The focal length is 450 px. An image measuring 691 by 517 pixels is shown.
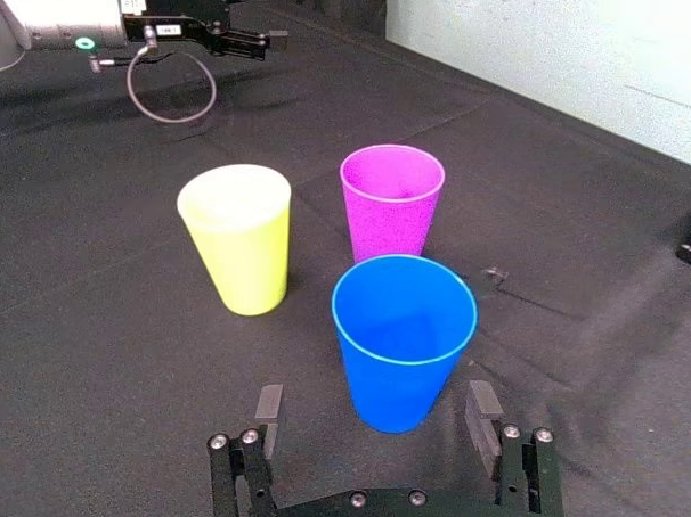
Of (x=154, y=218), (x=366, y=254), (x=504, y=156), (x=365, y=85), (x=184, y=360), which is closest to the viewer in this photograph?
(x=184, y=360)

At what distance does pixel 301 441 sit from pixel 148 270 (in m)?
0.175

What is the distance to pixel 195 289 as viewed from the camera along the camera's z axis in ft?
1.031

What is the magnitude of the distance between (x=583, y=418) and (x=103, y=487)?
253 mm

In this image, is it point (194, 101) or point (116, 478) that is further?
point (194, 101)

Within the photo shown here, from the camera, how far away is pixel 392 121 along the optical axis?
50.0 centimetres

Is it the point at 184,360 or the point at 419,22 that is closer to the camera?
the point at 184,360

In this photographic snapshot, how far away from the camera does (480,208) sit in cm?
38.5

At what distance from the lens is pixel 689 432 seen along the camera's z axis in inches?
9.46

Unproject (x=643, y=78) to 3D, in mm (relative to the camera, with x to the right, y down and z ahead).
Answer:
(451, -274, 672)

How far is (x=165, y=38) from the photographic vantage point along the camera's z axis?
0.426 m

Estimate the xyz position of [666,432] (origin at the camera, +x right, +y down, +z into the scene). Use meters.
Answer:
(0.174, 0.095, 0.240)

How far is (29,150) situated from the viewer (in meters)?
0.449

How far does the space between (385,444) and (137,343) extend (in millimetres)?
165

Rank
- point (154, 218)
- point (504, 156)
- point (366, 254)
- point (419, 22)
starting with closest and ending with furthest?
point (366, 254), point (154, 218), point (504, 156), point (419, 22)

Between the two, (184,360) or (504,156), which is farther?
(504,156)

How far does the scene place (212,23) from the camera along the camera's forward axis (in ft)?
1.384

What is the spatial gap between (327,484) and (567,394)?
14.5 cm

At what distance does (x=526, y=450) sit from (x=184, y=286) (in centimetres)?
24.6

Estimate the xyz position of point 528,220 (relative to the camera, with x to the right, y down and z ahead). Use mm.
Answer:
(153, -32, 373)

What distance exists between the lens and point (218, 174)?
10.84 inches

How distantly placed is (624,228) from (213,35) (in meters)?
0.402

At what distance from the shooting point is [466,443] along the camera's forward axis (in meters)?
0.235
